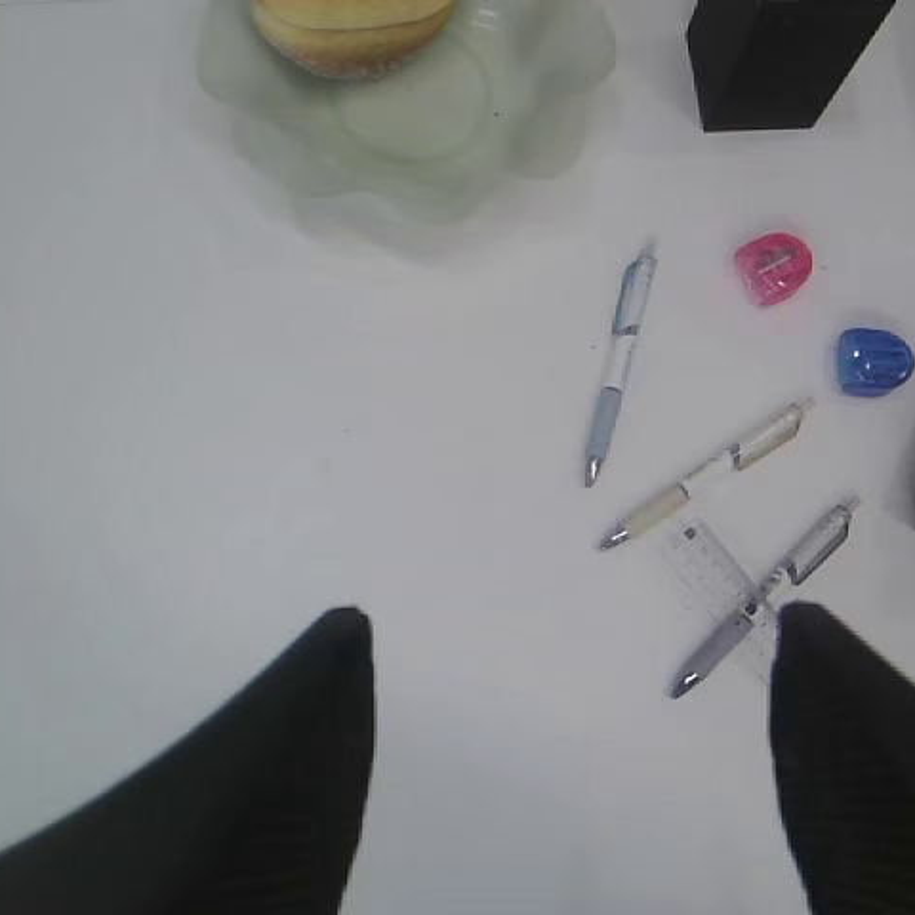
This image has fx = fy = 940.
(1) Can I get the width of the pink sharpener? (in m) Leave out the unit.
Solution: 0.040
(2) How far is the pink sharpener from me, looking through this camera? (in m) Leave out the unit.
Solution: 0.531
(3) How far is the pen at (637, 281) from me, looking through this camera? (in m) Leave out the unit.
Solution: 0.524
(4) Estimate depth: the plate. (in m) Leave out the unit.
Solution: 0.548
